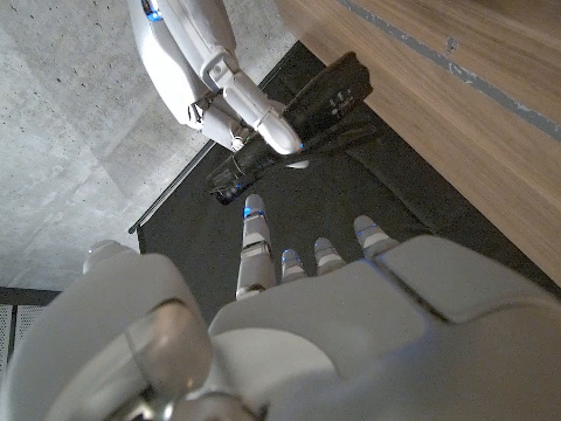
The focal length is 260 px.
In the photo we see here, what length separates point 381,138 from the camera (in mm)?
640

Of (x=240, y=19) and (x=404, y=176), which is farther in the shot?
(x=240, y=19)

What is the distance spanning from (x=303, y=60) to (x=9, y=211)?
3.634ft

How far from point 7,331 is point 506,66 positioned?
5.312ft

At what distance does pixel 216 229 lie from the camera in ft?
2.610

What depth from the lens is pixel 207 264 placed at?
766mm

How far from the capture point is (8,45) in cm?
55.3

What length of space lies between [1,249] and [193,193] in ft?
2.627

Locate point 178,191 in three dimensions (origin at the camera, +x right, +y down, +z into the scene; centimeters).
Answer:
(-39.7, -6.9, 96.2)

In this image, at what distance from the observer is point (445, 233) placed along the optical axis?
0.517 meters

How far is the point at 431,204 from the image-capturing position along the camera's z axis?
0.545m

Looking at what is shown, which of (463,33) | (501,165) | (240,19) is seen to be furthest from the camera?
(240,19)

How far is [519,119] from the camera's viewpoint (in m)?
0.297

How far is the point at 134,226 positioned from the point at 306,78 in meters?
0.845

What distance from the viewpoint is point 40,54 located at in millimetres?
592

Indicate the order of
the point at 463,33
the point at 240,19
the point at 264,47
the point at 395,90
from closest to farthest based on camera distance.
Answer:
the point at 463,33, the point at 395,90, the point at 240,19, the point at 264,47

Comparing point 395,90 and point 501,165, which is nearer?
point 501,165

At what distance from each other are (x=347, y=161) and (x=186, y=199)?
0.572 meters

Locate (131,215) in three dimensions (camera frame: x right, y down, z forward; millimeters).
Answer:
(-669, 21, 1092)

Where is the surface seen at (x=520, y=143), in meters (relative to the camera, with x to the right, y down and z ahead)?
(0.256, -0.066, 0.316)

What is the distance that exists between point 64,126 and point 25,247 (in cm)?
57.4

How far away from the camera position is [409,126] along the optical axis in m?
0.537

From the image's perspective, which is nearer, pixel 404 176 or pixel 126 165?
pixel 404 176
